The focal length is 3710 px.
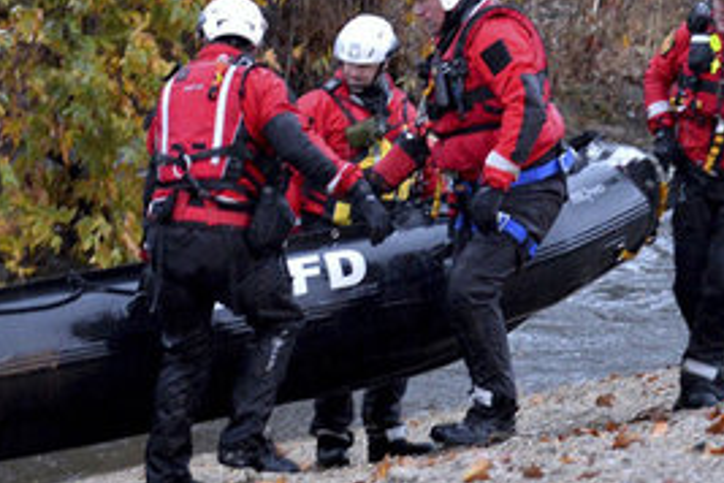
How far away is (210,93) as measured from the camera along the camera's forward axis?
14.4 metres

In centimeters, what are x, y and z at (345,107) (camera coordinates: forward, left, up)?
(1704, 7, 62)

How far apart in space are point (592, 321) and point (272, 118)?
13092mm

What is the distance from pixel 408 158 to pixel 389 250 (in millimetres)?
1411

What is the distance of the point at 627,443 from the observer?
13.8 meters

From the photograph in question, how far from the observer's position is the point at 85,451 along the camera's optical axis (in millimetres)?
21109

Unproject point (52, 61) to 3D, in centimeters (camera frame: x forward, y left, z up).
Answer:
(2196, 183, 107)

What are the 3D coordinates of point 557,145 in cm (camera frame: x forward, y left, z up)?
(1520, -80, 39)

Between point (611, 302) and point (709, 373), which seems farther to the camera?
point (611, 302)

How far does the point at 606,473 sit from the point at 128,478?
6.53 m

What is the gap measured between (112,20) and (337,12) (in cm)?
356

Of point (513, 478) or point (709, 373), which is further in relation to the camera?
point (709, 373)

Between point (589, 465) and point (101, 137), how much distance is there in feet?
30.8

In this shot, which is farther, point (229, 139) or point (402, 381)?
point (402, 381)

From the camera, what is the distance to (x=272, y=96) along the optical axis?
14385mm

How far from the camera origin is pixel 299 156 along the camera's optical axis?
14.1m

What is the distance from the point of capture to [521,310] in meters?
18.4

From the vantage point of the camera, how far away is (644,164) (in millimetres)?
19249

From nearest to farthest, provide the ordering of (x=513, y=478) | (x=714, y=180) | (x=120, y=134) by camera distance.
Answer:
(x=513, y=478) < (x=714, y=180) < (x=120, y=134)

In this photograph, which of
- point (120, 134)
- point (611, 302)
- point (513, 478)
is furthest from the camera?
point (611, 302)

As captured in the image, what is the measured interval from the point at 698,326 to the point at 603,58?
66.6ft

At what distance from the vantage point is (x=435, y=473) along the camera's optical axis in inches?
524

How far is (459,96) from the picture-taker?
49.2ft
